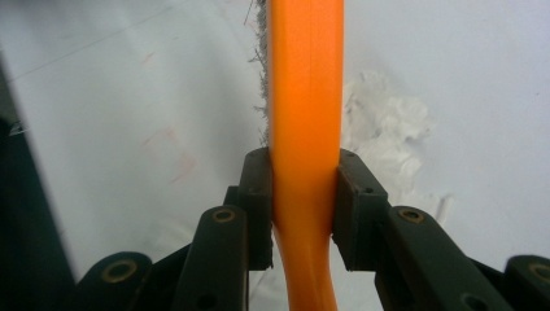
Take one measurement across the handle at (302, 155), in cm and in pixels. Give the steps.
True size ~ 2.2 cm
Opposite edges: (270, 155), (339, 155)
Apparent size = 339 - 270 = 69 px
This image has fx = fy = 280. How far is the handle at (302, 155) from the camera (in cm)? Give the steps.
Distance from the camera = focal length * true size / apparent size = 280 * 2.2 / 69 = 8.9 cm
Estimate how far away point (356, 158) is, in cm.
9.9
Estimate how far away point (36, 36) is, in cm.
26.3
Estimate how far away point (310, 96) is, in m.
0.09
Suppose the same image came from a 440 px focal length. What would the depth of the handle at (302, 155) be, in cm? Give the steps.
Distance from the camera = focal length * true size / apparent size = 440 * 2.2 / 69 = 14.0 cm
